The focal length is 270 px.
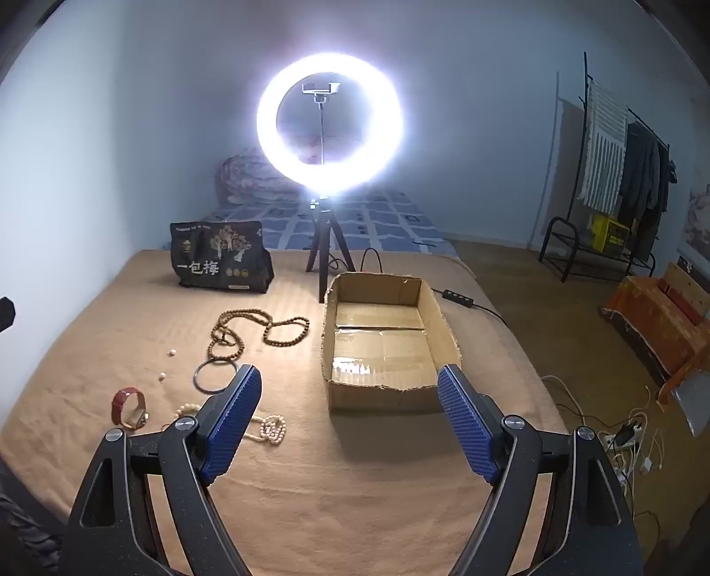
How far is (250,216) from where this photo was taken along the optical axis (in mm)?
1050

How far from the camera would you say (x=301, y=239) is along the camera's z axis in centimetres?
84.3

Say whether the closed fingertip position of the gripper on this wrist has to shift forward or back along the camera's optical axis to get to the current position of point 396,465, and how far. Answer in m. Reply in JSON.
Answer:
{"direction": "forward", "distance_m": 0.133}

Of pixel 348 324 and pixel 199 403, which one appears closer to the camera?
pixel 199 403

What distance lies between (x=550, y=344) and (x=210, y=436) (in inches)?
49.47

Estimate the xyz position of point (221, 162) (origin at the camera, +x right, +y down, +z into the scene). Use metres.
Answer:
(-0.653, -0.675, 1.166)

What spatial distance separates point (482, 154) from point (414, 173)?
1.705 feet

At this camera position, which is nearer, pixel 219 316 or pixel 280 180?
pixel 219 316

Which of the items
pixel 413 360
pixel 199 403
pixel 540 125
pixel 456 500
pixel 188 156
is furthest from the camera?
pixel 540 125

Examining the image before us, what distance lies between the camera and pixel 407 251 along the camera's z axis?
767 millimetres

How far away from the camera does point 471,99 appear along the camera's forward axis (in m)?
1.320

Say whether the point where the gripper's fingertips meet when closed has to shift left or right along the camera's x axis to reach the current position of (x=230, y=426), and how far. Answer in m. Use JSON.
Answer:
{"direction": "left", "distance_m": 0.042}

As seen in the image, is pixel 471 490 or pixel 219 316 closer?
pixel 471 490

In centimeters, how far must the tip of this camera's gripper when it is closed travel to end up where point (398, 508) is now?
21.3

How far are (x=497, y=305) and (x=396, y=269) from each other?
79.2cm

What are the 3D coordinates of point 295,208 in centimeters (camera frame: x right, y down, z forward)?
(-24.1, -38.5, 115.7)

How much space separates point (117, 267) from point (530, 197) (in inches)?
94.88

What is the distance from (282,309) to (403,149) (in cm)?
149.0

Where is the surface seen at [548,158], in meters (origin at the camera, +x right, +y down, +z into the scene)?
(1.508, -1.031, 1.472)

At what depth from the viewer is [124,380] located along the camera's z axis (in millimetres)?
309

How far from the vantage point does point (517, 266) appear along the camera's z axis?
5.168 ft

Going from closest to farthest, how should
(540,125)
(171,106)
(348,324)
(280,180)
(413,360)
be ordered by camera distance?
(413,360) → (348,324) → (171,106) → (280,180) → (540,125)

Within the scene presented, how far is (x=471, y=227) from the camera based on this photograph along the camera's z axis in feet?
5.994

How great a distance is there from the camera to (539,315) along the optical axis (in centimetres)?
110.2

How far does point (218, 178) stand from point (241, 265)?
2.965 ft

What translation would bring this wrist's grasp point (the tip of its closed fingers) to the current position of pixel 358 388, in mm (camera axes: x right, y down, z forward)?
(8, 64, 152)

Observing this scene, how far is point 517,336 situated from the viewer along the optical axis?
979 mm
